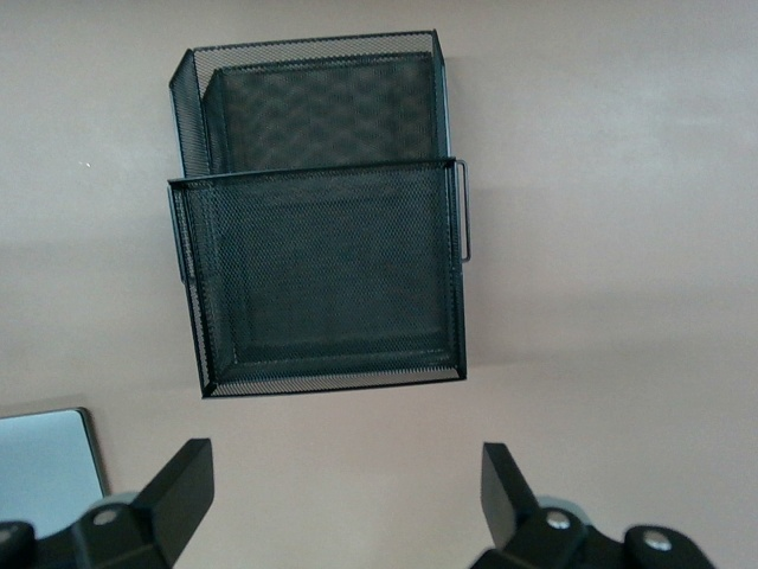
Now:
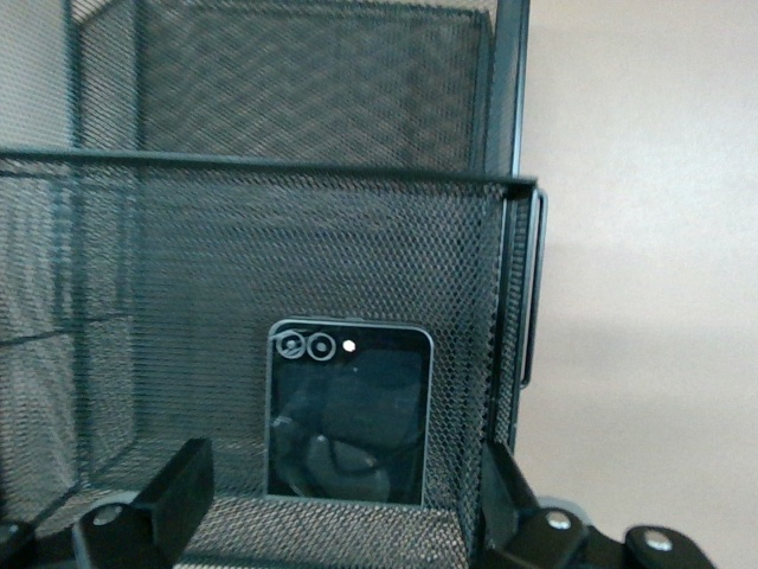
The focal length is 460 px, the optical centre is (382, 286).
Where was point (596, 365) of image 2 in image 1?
[527, 260]
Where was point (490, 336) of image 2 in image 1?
[448, 237]
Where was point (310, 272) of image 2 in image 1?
[345, 225]
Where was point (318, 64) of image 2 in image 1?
[332, 98]
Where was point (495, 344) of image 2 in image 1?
[451, 240]
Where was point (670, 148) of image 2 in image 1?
[555, 120]
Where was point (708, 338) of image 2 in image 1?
[595, 234]
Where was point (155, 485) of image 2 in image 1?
on the gripper
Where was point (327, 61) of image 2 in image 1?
[338, 95]
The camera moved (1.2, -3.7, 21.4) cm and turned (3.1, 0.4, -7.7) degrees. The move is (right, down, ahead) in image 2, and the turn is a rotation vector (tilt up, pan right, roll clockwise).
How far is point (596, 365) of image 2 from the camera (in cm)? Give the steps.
Same point in image 1: (527, 260)
Lens distortion: small
With the camera's turn undone = (527, 260) rotated by (-3.1, -0.4, 7.7) degrees = (524, 304)
Parallax in x = 524 - 596 = -72 px
Pixels from centre = 524 - 382 = 142 px
Depth = (focal length * move right - pixels from centre * move ahead) / parallax = (460 * 1.2 - 142 * 21.4) / (-72) = (552 - 3038.8) / (-72) = -2486.8 / (-72) = 34.5 cm
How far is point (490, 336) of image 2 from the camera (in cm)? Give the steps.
Same point in image 1: (448, 237)
Lens distortion: small
With the camera's turn undone = (448, 237) rotated by (-3.1, -0.4, 7.7) degrees = (449, 271)
Parallax in y = 271 - 336 = -65 px
Pixels from centre = 271 - 286 = -15 px
Depth = (focal length * move down - pixels from centre * move ahead) / parallax = (460 * (-3.7) - (-15) * 21.4) / (-65) = (-1702 - (-321)) / (-65) = -1381 / (-65) = 21.2 cm
